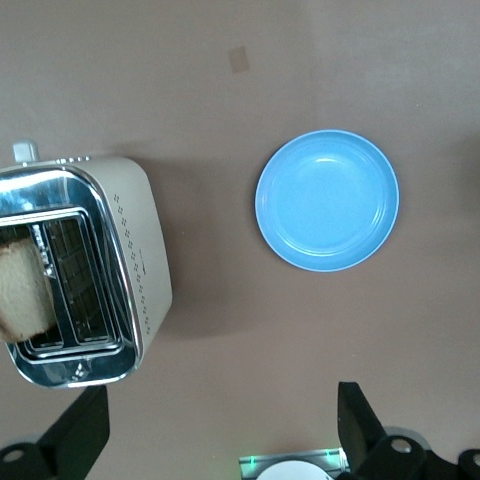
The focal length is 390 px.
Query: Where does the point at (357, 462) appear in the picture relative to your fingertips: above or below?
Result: Below.
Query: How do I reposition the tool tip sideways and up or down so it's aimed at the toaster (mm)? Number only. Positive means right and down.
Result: (-154, -77)
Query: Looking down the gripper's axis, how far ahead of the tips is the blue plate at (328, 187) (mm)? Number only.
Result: 394
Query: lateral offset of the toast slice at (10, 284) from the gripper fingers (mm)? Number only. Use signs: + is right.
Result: -229
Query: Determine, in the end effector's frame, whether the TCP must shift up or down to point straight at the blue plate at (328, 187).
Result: up
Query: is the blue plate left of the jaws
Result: No.
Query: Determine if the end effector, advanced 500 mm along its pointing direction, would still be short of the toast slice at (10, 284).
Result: No.
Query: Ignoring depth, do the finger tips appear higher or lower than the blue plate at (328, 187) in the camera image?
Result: Lower.
